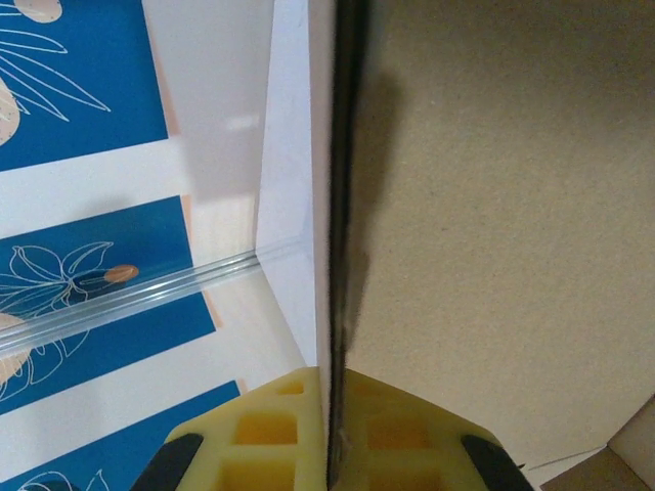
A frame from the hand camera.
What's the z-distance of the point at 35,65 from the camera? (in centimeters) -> 40.2 cm
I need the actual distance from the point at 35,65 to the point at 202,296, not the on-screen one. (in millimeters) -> 552 mm
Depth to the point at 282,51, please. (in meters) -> 0.438 m
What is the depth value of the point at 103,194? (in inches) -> 22.9 in
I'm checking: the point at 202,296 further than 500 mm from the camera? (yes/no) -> yes
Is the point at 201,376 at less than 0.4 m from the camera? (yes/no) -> no
